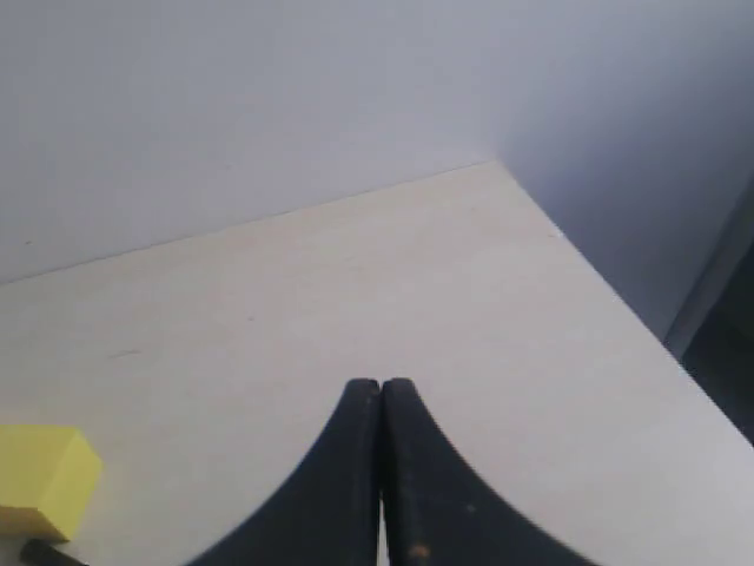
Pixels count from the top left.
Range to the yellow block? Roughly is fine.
41 centimetres
